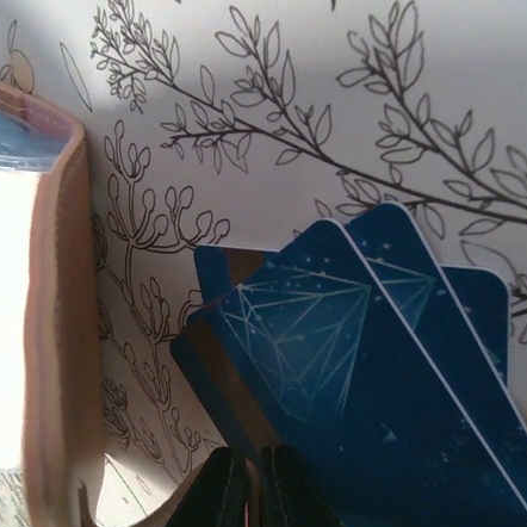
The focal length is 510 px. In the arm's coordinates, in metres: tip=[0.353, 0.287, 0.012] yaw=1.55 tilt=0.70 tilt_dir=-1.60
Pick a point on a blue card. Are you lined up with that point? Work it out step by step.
Blue card: at (355, 402)
Spot straight below the gripper: (278, 458)
Error right in the image ≈ 0.016 m
Error up in the image ≈ 0.021 m
Image right, in the arm's axes = (cos(yaw), sin(yaw)) = (cos(1.55), sin(1.55)) = (0.021, 1.000)
Image up, in the arm's axes = (-sin(yaw), cos(yaw)) = (-1.000, 0.021)
Move = error right * image right + error up * image up = 0.016 * (0.021, 1.000) + 0.021 * (-1.000, 0.021) = (-0.021, 0.016) m
New position = tip + move = (0.353, 0.287) + (-0.021, 0.016) = (0.332, 0.303) m
Distance to move = sqrt((-0.021)^2 + 0.016^2) = 0.026 m
Lined up (within 0.02 m)? 0.026 >= 0.02, so no
